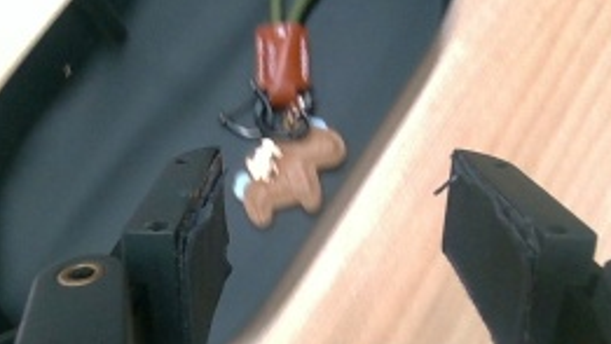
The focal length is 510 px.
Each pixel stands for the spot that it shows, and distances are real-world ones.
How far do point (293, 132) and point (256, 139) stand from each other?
19 millimetres

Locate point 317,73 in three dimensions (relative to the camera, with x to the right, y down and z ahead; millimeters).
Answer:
(6, -50, 260)

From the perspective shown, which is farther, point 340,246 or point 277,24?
point 277,24

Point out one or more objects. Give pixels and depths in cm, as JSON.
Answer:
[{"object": "keychain", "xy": [284, 127], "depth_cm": 25.2}, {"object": "smooth dark oval tray", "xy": [29, 162], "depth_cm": 25.5}]

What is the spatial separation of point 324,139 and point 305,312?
83 mm

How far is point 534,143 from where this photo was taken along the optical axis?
0.246 m

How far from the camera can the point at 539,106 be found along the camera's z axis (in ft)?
0.822

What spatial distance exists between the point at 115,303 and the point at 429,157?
0.200m

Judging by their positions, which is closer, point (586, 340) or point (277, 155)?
point (586, 340)

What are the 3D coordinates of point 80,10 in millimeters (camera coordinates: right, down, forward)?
(-109, -78, 246)

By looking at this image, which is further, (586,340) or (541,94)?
(541,94)

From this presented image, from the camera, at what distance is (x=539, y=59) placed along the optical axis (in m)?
0.256

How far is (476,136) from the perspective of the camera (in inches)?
9.78

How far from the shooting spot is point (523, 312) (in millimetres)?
82

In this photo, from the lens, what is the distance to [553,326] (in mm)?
81

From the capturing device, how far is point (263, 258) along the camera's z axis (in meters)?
0.238

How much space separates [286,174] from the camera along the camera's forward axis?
246 millimetres

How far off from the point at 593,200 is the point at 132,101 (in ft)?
0.758
